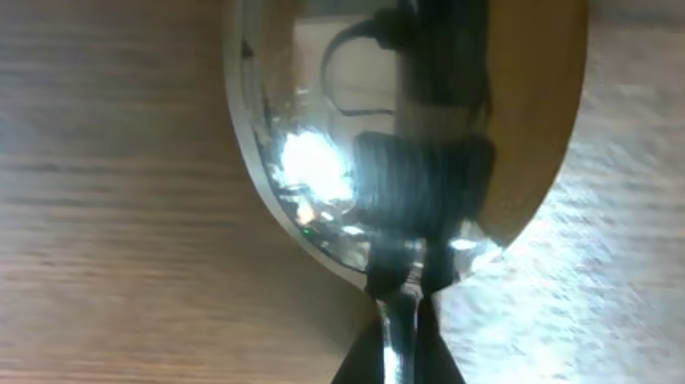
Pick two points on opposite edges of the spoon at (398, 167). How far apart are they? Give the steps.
Actual span ≈ 4.5 cm
Edges: (247, 167), (558, 167)
Apparent span = 558 - 247 = 311 px
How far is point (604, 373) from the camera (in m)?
0.099
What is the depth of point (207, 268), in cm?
8.8
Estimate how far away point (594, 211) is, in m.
0.080
